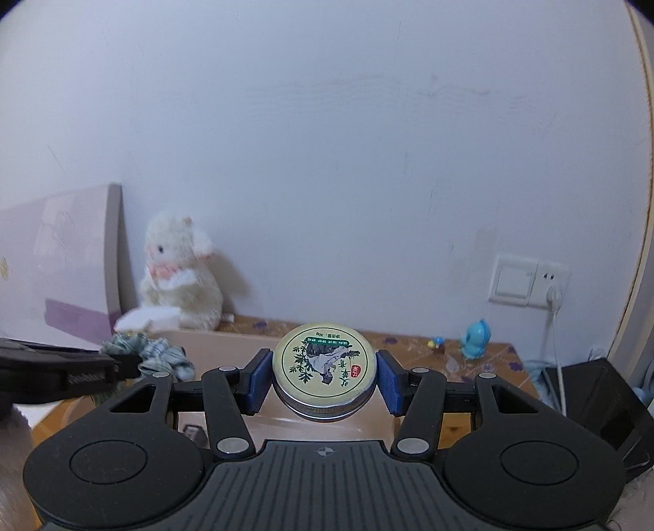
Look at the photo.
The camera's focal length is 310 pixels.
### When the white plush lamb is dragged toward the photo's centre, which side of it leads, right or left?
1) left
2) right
2

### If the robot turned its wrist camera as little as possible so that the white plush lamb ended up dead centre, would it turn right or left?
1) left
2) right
1

